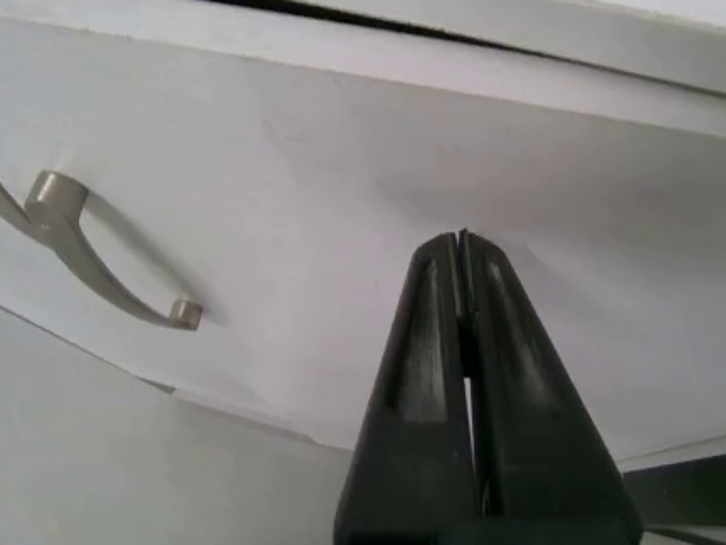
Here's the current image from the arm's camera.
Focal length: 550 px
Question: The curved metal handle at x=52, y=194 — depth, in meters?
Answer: The depth is 0.177 meters.

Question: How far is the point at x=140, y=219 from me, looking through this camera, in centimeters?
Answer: The depth is 19.6 centimeters.

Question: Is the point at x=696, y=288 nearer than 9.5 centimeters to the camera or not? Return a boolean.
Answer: False

